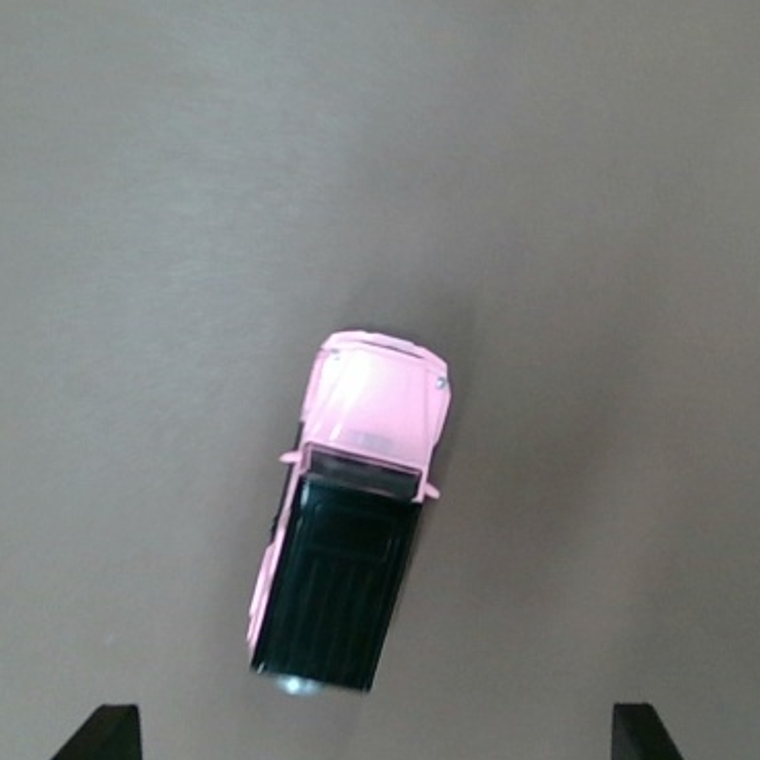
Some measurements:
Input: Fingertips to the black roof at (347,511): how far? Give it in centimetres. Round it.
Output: 11 centimetres.
